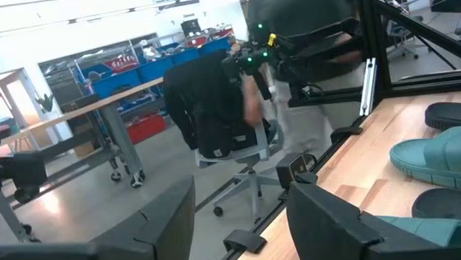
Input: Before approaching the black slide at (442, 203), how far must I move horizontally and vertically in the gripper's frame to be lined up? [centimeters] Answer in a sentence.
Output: Aligning the claw with the black slide at (442, 203) in gripper coordinates takes 26.5 cm to the right and 13.7 cm down.
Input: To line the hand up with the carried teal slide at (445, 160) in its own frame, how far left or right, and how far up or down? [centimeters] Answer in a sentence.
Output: The in-plane displacement from the gripper axis to the carried teal slide at (445, 160) amounts to 28.0 cm to the right and 9.4 cm down.
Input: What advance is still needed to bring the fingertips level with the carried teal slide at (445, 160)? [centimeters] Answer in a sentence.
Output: The forward offset of the carried teal slide at (445, 160) from the gripper's fingertips along the tool axis is 21.9 cm.
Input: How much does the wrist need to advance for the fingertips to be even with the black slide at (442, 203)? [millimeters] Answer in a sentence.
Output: The approach-axis offset between the TCP and the black slide at (442, 203) is 189 mm.
